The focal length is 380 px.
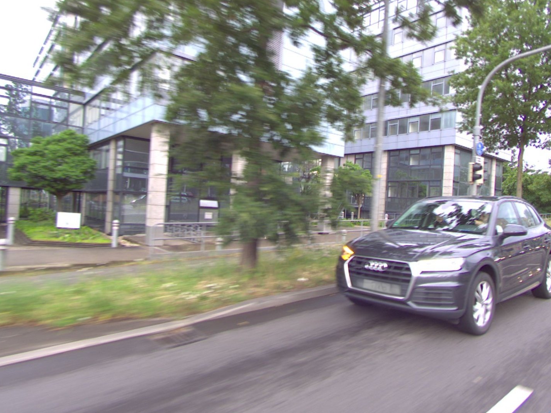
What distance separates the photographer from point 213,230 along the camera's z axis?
5688 mm

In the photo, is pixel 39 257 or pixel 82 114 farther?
pixel 82 114

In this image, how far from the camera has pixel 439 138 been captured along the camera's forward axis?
38.8 metres

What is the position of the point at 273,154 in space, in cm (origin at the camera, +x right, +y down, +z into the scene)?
(-3, -86, 660)

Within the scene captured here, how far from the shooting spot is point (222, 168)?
25.5 feet

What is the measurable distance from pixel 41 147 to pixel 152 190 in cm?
816

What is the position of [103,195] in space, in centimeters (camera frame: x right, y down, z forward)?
(-1210, -77, 2673)

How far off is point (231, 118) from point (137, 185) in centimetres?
1859

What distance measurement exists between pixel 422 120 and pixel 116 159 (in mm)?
31326

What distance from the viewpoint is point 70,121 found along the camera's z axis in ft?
97.9

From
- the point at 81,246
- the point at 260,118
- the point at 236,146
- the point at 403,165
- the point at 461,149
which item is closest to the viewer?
the point at 260,118

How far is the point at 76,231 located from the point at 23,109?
1332 cm

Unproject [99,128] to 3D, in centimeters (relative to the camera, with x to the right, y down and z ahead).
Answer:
(-1226, -520, 2638)

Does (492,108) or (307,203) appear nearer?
(307,203)

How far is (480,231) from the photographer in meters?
5.00

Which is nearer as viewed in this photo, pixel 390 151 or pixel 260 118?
pixel 260 118

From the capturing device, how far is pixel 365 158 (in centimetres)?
4865

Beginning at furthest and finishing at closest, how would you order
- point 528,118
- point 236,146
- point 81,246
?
point 81,246
point 528,118
point 236,146

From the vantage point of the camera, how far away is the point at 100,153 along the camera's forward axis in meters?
27.8

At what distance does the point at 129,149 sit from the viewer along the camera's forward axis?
29.0 m

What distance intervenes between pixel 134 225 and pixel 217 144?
19.3 meters

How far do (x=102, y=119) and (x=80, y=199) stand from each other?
32.8 ft

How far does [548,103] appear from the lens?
1568cm
